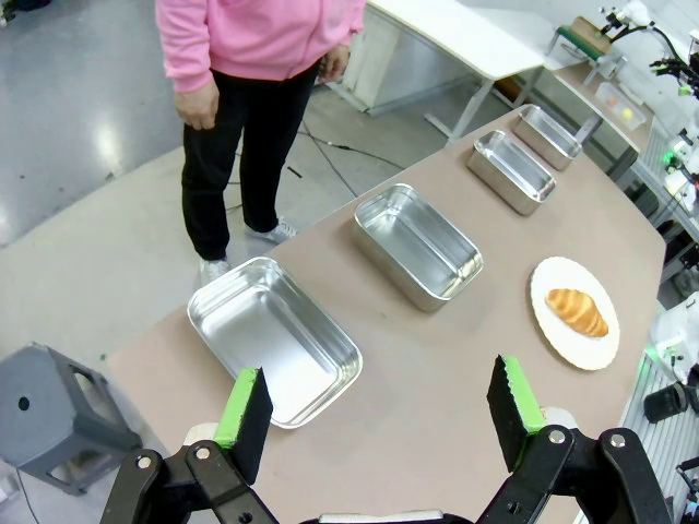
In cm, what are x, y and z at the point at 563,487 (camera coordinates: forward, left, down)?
(8.8, -6.0, 6.2)

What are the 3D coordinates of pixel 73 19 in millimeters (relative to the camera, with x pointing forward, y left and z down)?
(2128, 2186, -1973)

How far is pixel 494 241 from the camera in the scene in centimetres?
67.3

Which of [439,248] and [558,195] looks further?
[558,195]

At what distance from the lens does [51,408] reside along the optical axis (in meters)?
0.667

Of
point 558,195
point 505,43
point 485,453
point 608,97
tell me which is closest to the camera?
point 485,453

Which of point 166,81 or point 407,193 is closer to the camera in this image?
point 407,193

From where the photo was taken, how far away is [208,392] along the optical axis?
412 mm

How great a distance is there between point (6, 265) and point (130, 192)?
0.653 meters

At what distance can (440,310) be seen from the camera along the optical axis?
0.563 metres

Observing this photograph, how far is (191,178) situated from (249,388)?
3.555 ft

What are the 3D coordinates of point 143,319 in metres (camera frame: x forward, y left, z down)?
(1.279, 0.735, 0.184)

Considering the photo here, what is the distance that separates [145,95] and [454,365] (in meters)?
2.151

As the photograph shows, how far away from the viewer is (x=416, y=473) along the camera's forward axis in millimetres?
426

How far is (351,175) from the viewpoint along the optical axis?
1918mm

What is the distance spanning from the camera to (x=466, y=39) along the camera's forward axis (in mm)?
1214

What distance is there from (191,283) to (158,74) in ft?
4.723

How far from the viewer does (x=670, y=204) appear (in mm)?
1429

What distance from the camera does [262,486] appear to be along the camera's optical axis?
37.6cm

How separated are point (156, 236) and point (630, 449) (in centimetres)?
163.5

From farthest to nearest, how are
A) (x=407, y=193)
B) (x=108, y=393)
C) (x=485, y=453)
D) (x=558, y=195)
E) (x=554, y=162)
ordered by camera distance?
(x=108, y=393) → (x=554, y=162) → (x=558, y=195) → (x=407, y=193) → (x=485, y=453)

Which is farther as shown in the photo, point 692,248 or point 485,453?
point 692,248

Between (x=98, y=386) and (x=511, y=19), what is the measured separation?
2.416m
